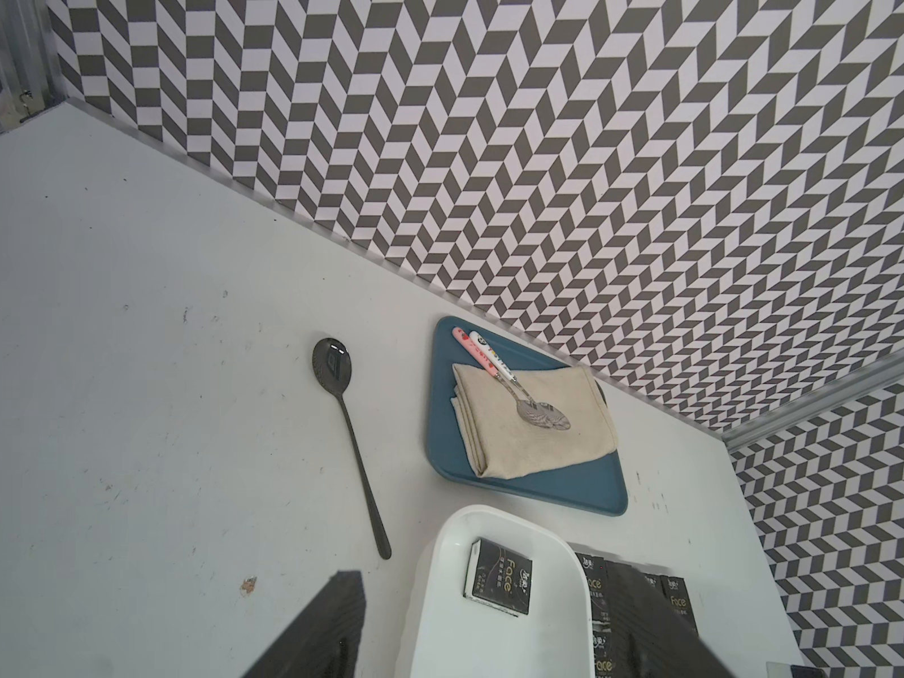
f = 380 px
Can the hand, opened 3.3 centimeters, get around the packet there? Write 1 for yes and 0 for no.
0
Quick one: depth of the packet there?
36.0 centimeters.
